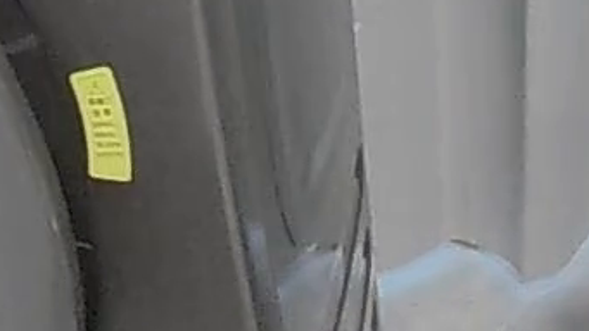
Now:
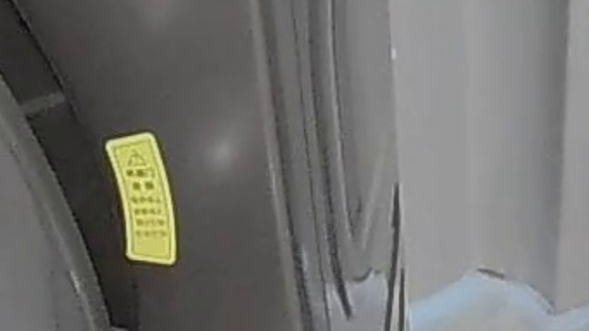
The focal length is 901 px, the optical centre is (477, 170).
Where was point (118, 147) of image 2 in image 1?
[81, 79]
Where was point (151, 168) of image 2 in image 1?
[108, 96]
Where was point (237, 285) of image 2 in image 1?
[182, 201]
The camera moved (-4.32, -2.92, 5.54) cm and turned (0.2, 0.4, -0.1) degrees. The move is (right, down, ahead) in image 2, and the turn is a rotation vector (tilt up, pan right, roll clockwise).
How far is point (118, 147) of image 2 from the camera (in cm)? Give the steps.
In image 1: (81, 79)
Lens distortion: too large to triangulate
Depth ≈ 31.2 cm
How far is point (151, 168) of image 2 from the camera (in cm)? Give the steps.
In image 1: (108, 96)
Lens distortion: too large to triangulate
Depth ≈ 31.6 cm
